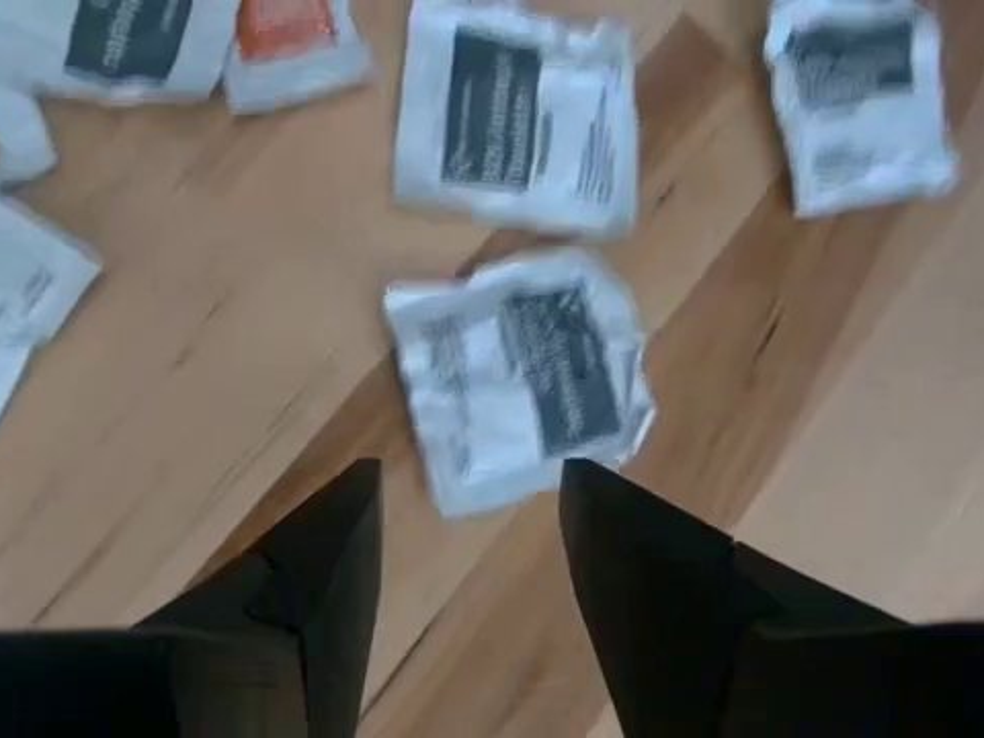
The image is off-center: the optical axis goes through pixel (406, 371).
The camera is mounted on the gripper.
Q1. Write the position of the small white packet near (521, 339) relative to the camera as x, y, z, in centimeters, using the axes x right, y down, z forward.
A1. 2.4, -0.6, 14.7

